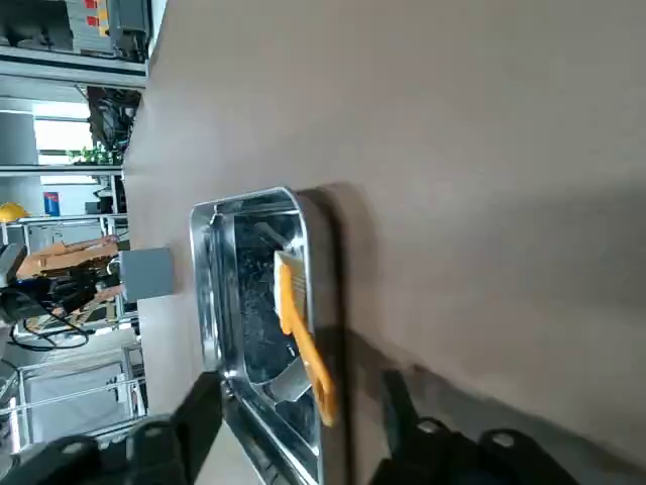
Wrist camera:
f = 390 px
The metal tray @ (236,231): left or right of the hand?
Left.
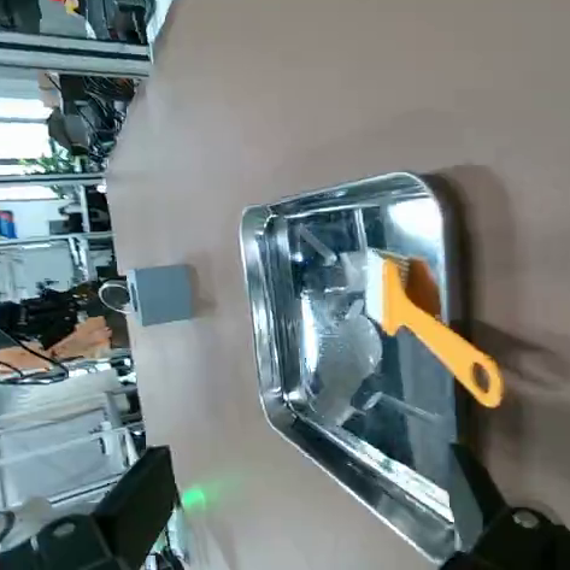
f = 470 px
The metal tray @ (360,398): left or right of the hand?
Right.
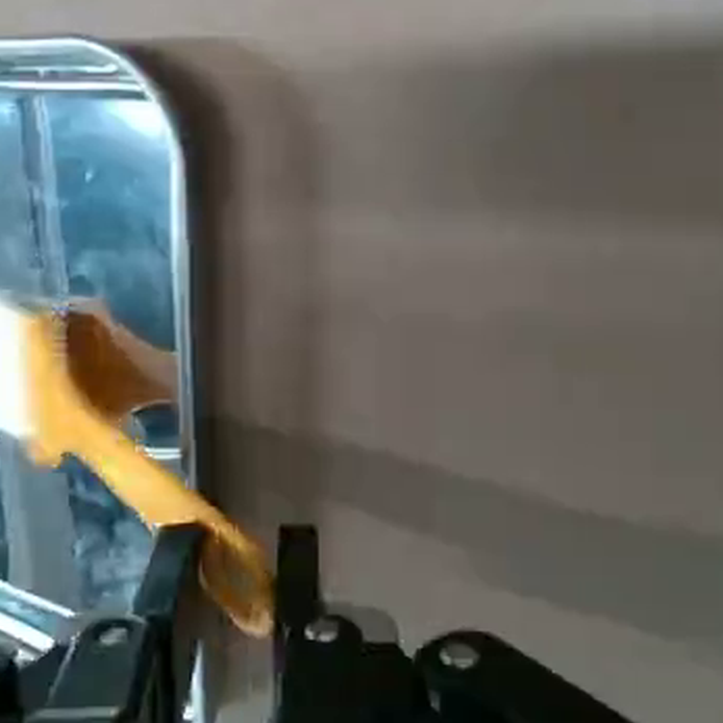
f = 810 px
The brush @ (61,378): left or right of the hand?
Left.
